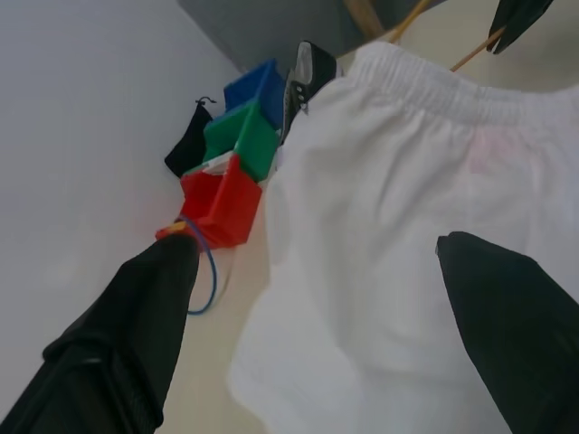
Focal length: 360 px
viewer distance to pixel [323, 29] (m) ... 0.757
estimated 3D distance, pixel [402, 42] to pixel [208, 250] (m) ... 0.444
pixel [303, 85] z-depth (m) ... 0.564
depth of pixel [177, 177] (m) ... 0.693
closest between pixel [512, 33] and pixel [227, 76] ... pixel [512, 33]
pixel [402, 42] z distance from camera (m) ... 0.554
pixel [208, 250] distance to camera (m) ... 0.554
